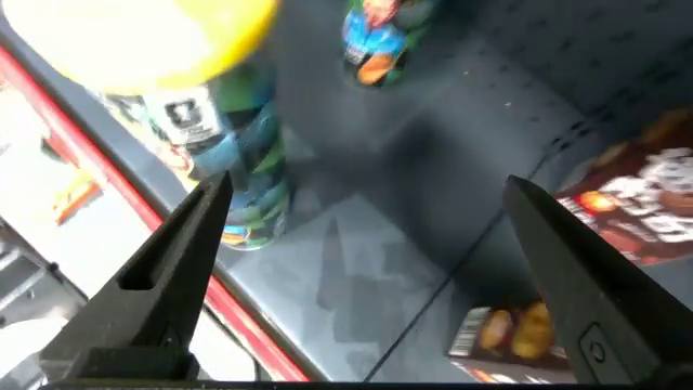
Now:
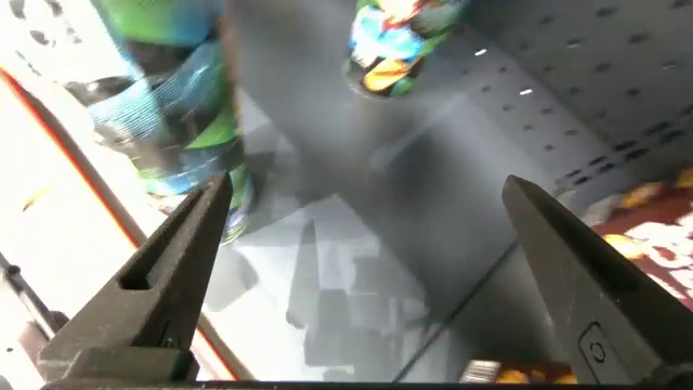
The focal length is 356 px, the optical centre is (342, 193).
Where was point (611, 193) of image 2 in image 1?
[589, 155]
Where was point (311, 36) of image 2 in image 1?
[307, 39]
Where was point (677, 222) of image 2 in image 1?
[638, 175]
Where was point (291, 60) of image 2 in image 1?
[292, 63]
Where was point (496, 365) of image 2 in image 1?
[487, 309]
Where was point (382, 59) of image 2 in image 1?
[370, 55]
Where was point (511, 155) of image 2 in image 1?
[498, 129]
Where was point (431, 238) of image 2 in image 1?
[430, 210]
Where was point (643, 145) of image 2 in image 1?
[611, 109]
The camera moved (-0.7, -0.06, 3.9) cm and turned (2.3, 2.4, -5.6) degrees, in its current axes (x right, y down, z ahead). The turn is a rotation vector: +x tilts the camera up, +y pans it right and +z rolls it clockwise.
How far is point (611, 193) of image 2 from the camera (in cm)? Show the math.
In image 1: (589, 155)
Lens distortion: small
Corrected for the turn = (589, 155) rotated by (-2.3, -2.4, 5.6) degrees = (569, 193)
Disparity in x = 569 - 611 = -42 px
Pixels from centre = 569 - 342 = 227 px
Depth = (focal length × move right - pixels from centre × move ahead) / disparity = (356 × (-0.7) - 227 × 3.9) / (-42) = (-249.2 - 885.3) / (-42) = -1134.5 / (-42) = 27.0 cm
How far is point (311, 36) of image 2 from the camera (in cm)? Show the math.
In image 1: (307, 39)
Lens distortion: small
Corrected for the turn = (307, 39) rotated by (-2.3, -2.4, 5.6) degrees = (307, 52)
Disparity in y = 52 - 36 = 16 px
Pixels from centre = 52 - 193 = -141 px
Depth = (focal length × move down - pixels from centre × move ahead) / disparity = (356 × (-0.06) - (-141) × 3.9) / 16 = (-21.36 - (-549.9)) / 16 = 528.54 / 16 = 33.0 cm
